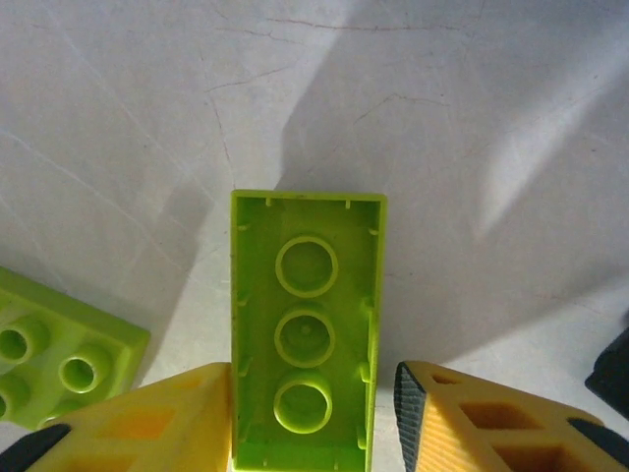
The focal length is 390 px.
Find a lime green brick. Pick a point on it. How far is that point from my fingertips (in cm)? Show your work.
Where the fingertips would meet: pixel (316, 383), depth ≈ 9.3 cm
Lime green brick: pixel (309, 250), depth ≈ 8.2 cm
Ahead = object depth - fingertip depth = 8.2 - 9.3 = -1.1 cm
Right of the fingertips ≈ -0.2 cm
Down from the fingertips ≈ -3.2 cm
Total distance = sqrt(ahead^2 + right^2 + down^2) = sqrt((-1.1)^2 + (-0.2)^2 + (-3.2)^2) = 3.4 cm
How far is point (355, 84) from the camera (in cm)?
8.7
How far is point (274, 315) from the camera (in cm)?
8.5
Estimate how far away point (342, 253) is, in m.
0.083
